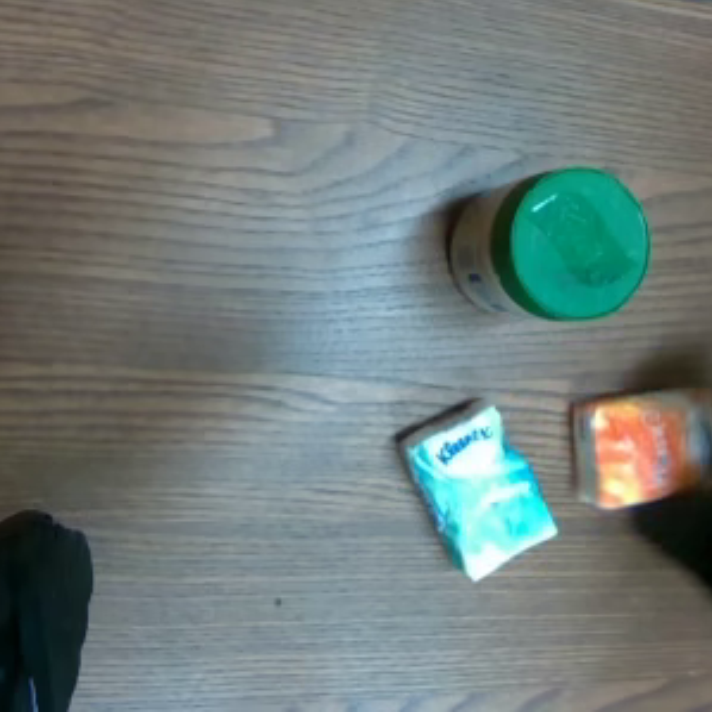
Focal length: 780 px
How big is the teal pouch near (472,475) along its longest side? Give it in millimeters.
It's about 76 millimeters long.
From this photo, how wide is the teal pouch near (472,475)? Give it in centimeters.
Something like 5 centimeters.
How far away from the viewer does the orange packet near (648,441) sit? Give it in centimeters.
The orange packet near (648,441) sits about 40 centimeters away.
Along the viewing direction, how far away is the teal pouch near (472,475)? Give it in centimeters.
Roughly 37 centimeters from the viewpoint.
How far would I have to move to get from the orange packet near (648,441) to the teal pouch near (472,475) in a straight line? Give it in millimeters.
Just about 100 millimeters.
